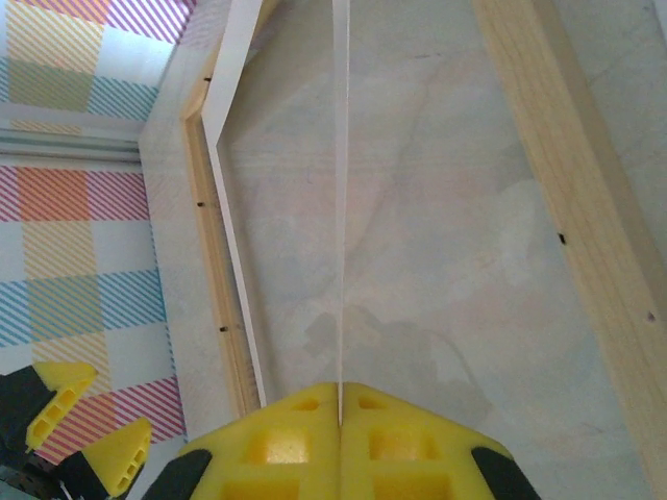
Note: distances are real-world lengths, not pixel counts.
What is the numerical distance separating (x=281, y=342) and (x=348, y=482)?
0.975ft

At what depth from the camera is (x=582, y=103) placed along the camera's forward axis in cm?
14.6

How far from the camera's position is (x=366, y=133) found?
0.833ft

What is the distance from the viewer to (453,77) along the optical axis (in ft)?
0.66

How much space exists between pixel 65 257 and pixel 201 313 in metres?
0.27

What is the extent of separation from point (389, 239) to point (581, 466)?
0.14 metres

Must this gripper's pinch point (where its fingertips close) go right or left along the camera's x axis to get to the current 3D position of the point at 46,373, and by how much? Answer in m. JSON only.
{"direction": "left", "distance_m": 0.204}

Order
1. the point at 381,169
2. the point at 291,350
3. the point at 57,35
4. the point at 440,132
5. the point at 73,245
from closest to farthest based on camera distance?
the point at 440,132, the point at 381,169, the point at 291,350, the point at 57,35, the point at 73,245

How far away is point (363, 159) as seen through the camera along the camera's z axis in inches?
10.12

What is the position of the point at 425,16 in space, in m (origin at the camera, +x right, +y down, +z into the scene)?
(0.051, -0.123, 0.213)

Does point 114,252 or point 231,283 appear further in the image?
point 114,252

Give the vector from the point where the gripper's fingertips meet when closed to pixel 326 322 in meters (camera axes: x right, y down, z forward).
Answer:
(-0.003, 0.016, 0.204)

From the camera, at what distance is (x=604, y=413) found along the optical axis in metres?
0.16

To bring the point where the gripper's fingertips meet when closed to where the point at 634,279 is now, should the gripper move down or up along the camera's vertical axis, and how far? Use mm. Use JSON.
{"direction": "up", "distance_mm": 26}

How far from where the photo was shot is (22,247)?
0.57 m

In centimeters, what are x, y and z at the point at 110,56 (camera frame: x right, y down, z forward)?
(-26.8, -24.0, 49.9)

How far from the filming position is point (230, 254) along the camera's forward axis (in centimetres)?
40.2

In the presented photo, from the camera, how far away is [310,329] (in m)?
0.31

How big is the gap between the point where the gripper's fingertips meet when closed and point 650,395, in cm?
10.8

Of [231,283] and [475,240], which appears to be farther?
[231,283]

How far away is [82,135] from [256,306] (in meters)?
0.47

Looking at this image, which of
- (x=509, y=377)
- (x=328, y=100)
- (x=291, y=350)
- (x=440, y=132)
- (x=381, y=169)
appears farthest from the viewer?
(x=291, y=350)

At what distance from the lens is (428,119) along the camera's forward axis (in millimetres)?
216

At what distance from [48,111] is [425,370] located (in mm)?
617

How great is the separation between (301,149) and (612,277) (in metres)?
0.22

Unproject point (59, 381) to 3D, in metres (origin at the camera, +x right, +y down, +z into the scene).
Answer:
(-0.191, 0.093, 0.288)
